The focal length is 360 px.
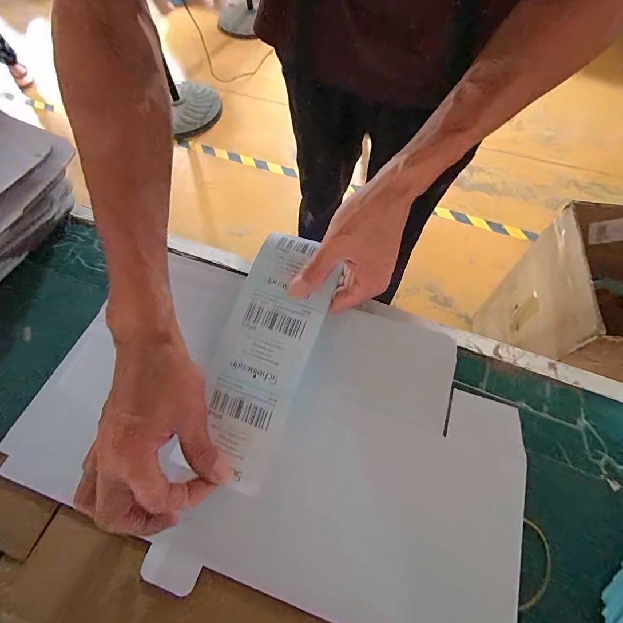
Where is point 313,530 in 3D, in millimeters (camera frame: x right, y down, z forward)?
(2, 204, 340)

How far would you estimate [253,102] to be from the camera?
188.3cm

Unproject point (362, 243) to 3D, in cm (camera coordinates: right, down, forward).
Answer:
(4.3, -5.6, 29.5)

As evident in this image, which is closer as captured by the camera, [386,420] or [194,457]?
[194,457]

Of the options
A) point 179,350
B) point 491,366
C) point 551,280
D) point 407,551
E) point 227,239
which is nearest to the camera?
point 179,350

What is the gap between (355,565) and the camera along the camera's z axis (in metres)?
0.317

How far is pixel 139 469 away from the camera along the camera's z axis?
239 millimetres

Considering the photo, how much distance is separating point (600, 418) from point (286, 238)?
0.345 m

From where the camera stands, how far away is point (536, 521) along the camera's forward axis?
305 millimetres

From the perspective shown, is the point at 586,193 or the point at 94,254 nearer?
the point at 94,254

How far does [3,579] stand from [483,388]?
437 millimetres

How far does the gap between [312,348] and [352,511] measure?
0.160 metres

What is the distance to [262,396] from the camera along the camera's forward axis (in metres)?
0.309

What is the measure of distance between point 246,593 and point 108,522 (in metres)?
0.124

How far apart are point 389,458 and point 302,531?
10.7 centimetres

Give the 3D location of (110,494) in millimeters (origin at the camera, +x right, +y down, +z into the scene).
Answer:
(-139, 126, 251)

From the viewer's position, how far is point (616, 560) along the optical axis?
0.287 m

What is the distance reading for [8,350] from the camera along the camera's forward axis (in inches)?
14.93

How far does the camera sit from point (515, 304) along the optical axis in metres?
0.871

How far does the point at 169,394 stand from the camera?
256 millimetres

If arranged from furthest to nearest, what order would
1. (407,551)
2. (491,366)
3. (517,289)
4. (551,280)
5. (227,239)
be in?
(227,239) > (517,289) > (551,280) > (491,366) > (407,551)

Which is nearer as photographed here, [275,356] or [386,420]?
[275,356]

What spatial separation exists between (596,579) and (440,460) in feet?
0.444
